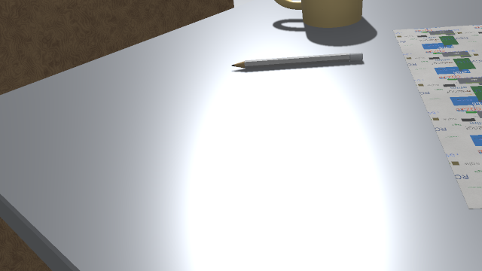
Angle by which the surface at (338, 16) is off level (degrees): 88°
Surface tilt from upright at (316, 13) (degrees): 2°
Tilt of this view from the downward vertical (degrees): 60°
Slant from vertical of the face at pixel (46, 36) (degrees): 0°
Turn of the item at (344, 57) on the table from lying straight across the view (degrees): 4°
